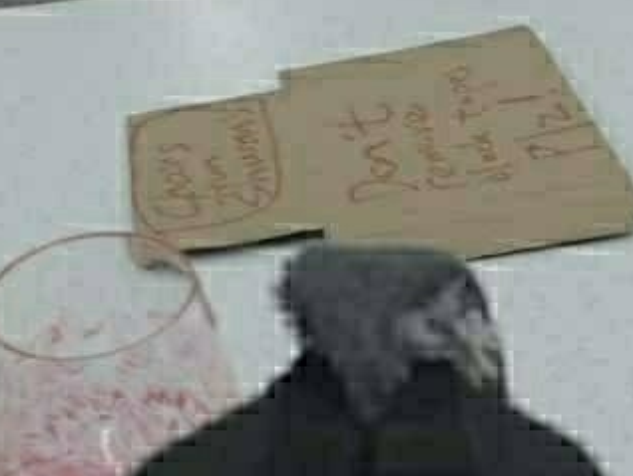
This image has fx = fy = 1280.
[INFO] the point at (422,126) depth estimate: 80.0 cm.
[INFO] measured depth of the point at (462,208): 72.3 cm.
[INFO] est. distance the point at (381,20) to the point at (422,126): 17.2 cm.
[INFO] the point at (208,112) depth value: 84.2 cm.
